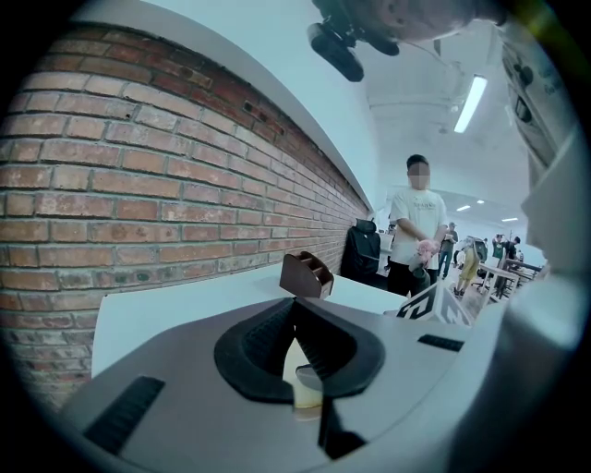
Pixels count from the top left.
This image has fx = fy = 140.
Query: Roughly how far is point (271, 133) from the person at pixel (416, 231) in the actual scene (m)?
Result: Roughly 1.099 meters
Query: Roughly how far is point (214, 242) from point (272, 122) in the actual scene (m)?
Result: Roughly 0.519 meters
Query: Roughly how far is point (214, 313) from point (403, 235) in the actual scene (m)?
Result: Roughly 1.251 meters
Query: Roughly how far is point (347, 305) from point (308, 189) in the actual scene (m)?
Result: Roughly 0.627 meters
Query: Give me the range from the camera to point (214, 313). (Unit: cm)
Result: Roughly 27.3 centimeters
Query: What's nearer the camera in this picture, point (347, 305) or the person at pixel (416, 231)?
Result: Point (347, 305)
